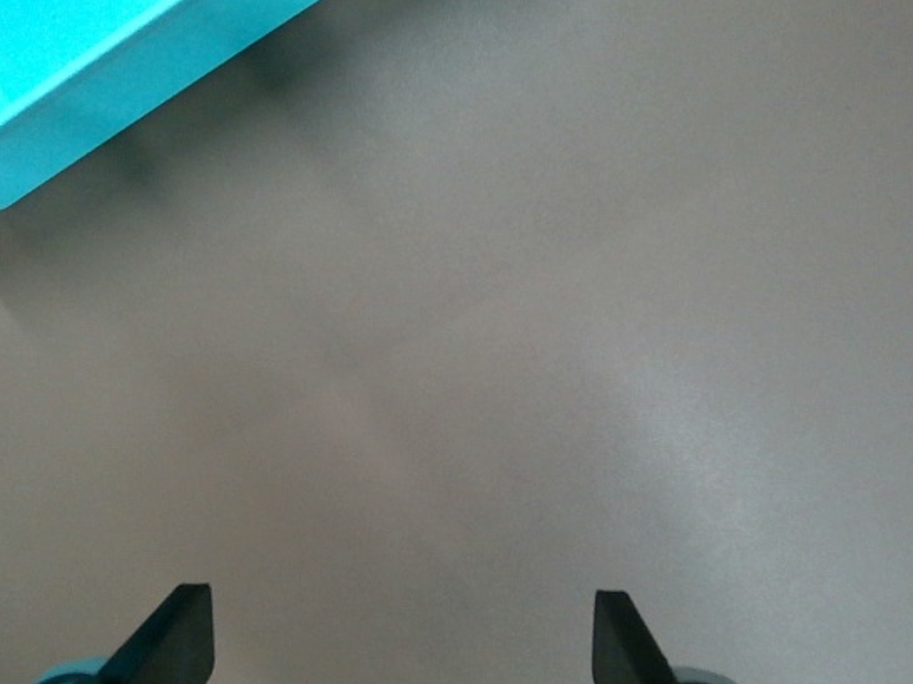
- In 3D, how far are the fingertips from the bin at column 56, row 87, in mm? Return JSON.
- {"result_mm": 211}
